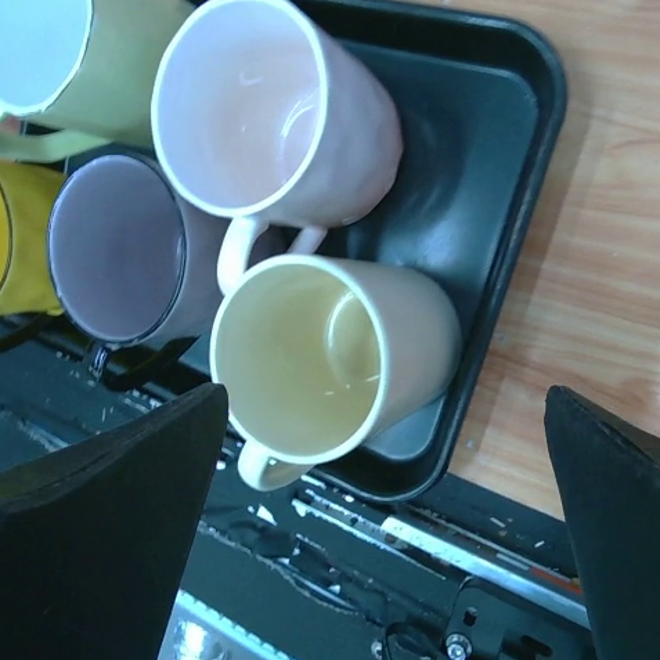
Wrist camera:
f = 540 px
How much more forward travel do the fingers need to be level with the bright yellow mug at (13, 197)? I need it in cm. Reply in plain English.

About 15.0 cm, forward only.

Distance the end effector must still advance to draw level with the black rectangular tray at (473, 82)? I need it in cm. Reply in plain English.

18.3 cm or so.

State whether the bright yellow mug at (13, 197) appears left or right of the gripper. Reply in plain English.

Left, judging by the image.

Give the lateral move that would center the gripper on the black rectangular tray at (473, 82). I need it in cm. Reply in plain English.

Just about 3.9 cm right.

